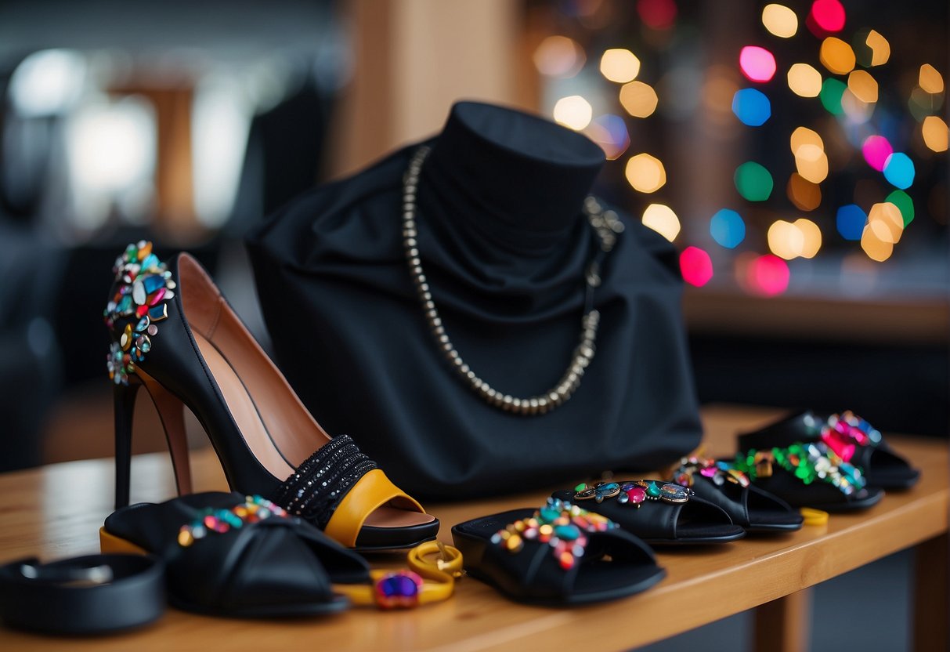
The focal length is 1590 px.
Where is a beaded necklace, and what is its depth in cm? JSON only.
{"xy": [442, 340], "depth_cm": 103.7}
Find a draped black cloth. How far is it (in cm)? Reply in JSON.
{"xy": [482, 308], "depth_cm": 105.5}
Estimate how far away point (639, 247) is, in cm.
116.4
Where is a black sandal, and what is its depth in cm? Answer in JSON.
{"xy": [236, 555], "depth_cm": 77.9}
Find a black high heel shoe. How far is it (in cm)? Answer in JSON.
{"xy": [239, 407], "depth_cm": 100.0}
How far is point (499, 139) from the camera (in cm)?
104.0
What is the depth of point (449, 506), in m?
1.041
